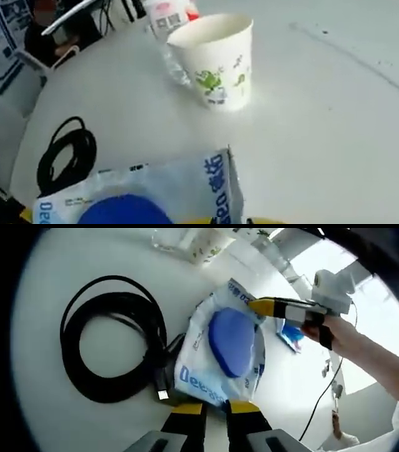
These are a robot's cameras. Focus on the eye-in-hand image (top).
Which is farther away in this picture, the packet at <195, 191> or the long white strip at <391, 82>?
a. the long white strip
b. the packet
a

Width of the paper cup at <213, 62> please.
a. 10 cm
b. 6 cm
b

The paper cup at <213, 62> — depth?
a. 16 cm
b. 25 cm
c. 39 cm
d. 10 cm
a

